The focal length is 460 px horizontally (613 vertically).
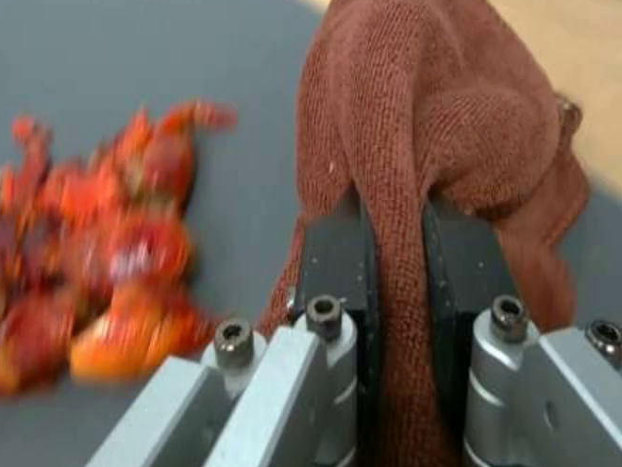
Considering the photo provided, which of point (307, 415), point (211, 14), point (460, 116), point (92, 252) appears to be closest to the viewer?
point (307, 415)

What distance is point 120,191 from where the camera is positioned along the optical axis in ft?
0.706

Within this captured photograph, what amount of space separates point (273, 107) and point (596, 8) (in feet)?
0.743

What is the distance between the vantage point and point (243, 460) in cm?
6.3

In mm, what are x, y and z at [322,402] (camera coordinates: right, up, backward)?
(2, -22, -82)

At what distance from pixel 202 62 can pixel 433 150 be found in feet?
0.740

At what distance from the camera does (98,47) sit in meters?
0.344

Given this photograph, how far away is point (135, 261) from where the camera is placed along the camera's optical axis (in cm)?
18.4

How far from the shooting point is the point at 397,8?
0.449 ft

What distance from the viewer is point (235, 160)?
24.9 centimetres

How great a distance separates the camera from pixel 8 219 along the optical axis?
0.750 feet

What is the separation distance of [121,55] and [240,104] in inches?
4.49

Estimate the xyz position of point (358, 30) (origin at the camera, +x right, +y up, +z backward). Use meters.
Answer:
(0.014, 0.046, -0.138)

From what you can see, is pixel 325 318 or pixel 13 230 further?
pixel 13 230

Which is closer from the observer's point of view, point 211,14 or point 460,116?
point 460,116

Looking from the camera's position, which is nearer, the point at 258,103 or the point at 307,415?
the point at 307,415

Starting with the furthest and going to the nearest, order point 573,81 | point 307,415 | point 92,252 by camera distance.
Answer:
1. point 573,81
2. point 92,252
3. point 307,415

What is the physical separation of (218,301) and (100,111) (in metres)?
0.154

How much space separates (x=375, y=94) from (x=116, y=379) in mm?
121

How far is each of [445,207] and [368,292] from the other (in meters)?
0.032

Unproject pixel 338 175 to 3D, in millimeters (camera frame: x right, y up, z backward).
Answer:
(8, 13, -139)

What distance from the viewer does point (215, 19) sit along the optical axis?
34.8 cm

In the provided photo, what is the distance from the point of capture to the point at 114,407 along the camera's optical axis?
7.01 inches
